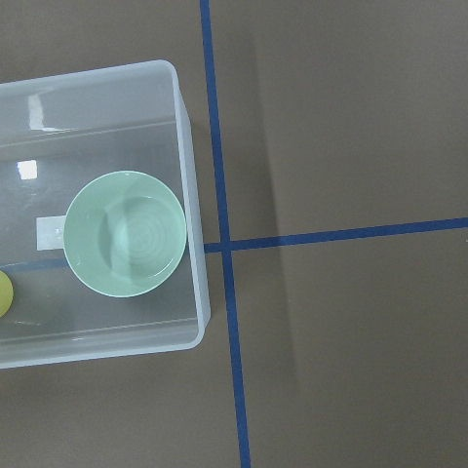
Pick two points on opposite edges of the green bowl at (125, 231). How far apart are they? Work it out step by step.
Physical span ≈ 12.2 cm
Edges: (125, 171), (125, 296)
Span in the image = 296 - 171 = 125 px
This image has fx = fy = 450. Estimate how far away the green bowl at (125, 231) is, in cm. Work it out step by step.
Depth = focal length × physical span / span in the image = 450 × 12.2 / 125 = 43.9 cm
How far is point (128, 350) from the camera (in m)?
0.367
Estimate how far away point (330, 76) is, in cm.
47.9
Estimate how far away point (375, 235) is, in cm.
46.0
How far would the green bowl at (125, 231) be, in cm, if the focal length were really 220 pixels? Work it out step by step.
Depth = focal length × physical span / span in the image = 220 × 12.2 / 125 = 21.5 cm
